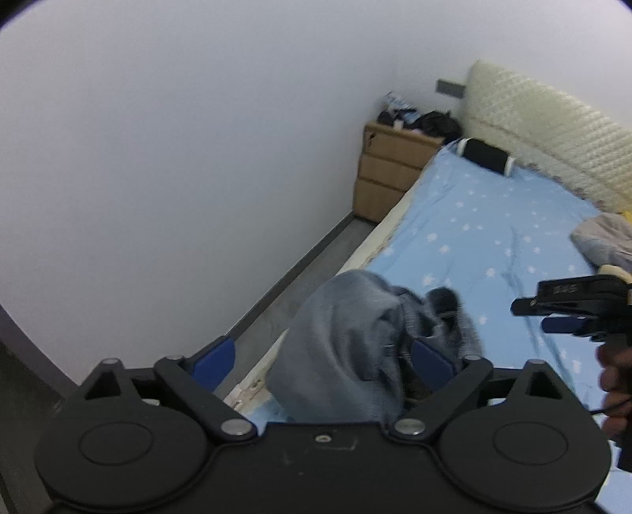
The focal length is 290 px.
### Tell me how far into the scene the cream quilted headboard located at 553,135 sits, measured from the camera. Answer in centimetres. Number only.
103.5

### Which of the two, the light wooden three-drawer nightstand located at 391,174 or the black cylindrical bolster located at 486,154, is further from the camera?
light wooden three-drawer nightstand

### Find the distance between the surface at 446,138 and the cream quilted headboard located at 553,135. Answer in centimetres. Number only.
60.9

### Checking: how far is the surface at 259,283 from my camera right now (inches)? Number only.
44.9

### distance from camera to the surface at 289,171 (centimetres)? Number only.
101.2

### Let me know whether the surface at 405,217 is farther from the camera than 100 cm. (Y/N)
N

